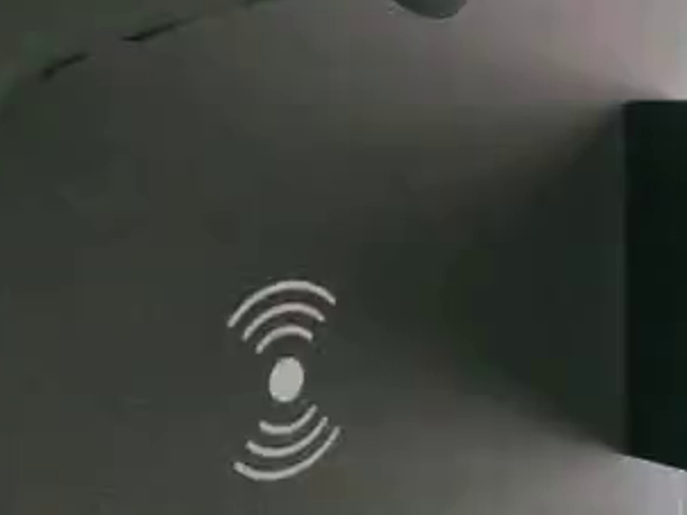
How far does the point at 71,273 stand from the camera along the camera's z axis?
0.804 feet

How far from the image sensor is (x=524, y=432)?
375mm

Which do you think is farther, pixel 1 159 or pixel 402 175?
pixel 402 175

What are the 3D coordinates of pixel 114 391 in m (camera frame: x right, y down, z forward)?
(-0.052, 0.031, 0.257)

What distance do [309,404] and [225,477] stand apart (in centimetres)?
3.3

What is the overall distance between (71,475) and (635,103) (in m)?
0.256

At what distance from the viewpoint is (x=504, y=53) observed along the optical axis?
350mm

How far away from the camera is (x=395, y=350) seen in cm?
32.6

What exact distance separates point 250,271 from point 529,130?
0.132 meters

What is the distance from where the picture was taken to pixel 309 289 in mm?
299

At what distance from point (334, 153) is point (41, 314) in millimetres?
96

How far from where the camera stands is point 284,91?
28.5 centimetres

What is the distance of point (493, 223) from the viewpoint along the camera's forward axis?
353mm

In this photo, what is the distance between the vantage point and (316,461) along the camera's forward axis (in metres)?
0.307

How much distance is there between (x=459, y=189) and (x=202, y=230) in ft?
0.339

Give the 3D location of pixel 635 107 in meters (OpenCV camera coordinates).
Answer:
(0.121, -0.063, 0.392)

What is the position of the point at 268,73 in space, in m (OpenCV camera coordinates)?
(-0.019, -0.051, 0.280)

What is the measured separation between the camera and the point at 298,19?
0.285 metres

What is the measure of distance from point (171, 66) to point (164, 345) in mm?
70
